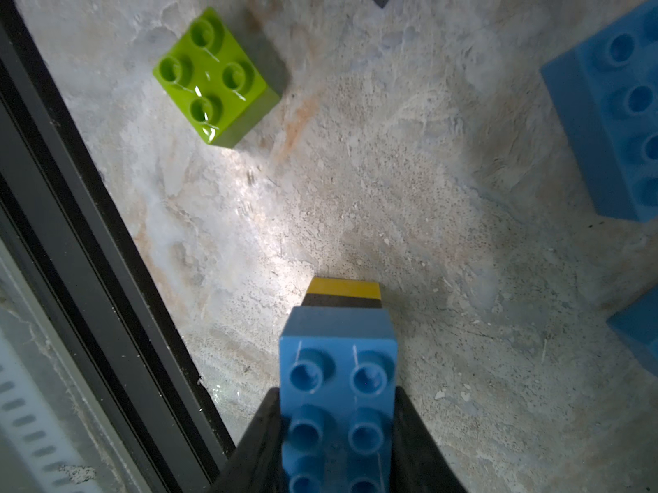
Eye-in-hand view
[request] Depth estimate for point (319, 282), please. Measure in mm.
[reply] 127
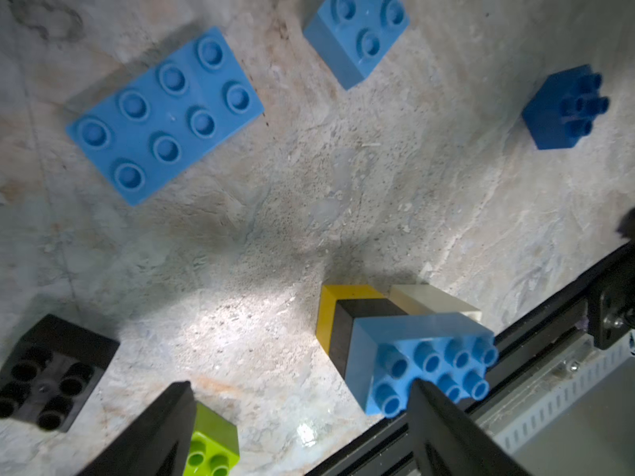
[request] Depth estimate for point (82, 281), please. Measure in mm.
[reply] 111
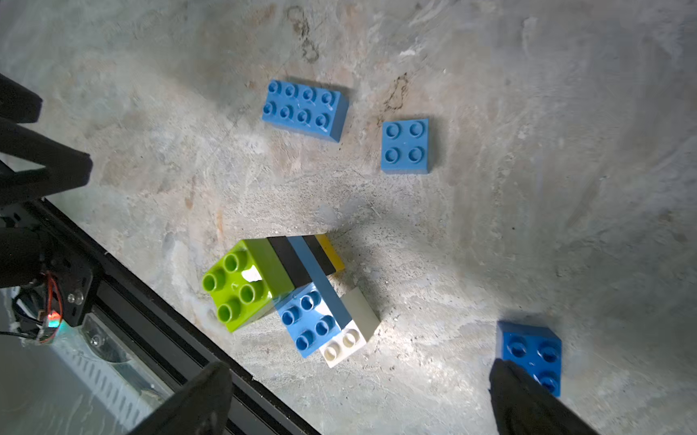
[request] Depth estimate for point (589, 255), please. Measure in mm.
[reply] 167
